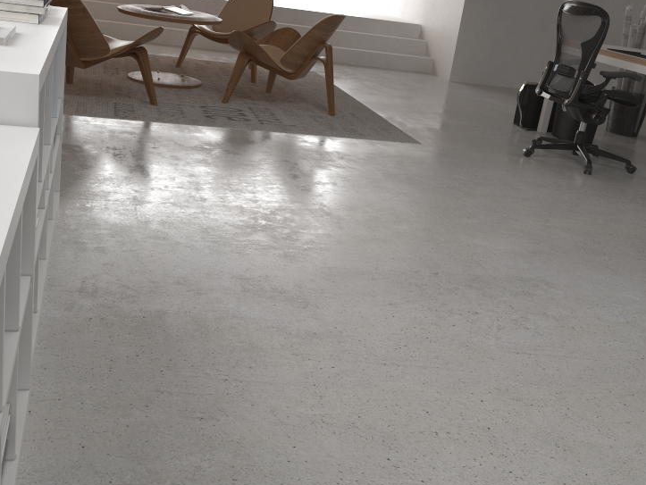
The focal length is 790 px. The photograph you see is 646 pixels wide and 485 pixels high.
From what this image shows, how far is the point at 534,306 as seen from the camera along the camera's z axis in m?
2.99

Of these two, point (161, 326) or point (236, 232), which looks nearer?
point (161, 326)

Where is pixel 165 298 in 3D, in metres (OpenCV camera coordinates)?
(-0.52, 0.18, 2.59)

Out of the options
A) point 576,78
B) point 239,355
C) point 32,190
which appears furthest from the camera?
point 576,78

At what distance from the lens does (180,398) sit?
205 centimetres

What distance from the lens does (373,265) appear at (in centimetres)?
315

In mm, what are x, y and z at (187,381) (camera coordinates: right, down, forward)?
(-365, 374, 2130)

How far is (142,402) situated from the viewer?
2.01 m

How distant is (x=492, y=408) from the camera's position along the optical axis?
2.24 m

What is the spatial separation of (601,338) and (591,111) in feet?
10.1

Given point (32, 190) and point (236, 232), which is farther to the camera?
point (236, 232)

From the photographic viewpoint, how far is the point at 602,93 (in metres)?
5.27

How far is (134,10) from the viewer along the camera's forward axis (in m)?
5.90

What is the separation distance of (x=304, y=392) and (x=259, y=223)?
4.48 ft

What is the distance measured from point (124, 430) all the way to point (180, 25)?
25.0 feet

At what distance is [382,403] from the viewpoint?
85.8 inches

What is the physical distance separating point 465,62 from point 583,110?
3.70 metres

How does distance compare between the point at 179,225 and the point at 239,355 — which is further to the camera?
the point at 179,225

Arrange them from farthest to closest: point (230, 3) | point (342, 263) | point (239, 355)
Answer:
point (230, 3), point (342, 263), point (239, 355)

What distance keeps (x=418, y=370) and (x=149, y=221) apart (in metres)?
1.39

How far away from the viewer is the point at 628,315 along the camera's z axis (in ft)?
10.0

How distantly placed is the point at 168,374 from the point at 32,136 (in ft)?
2.61

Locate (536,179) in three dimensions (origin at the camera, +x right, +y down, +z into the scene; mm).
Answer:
(1338, -399, 4988)
